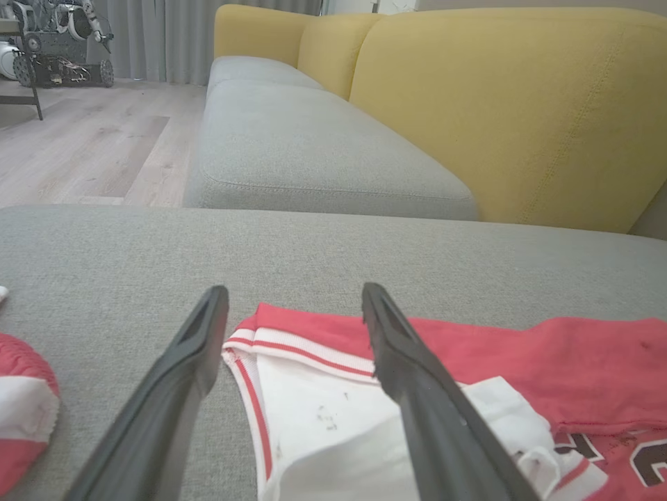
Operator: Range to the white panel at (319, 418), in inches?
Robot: It's 6.4 inches away.
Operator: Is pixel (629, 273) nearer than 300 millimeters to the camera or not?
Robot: no
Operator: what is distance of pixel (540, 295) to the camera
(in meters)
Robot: About 0.319 meters.
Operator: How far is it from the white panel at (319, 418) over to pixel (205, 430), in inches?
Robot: Close to 2.3 inches.
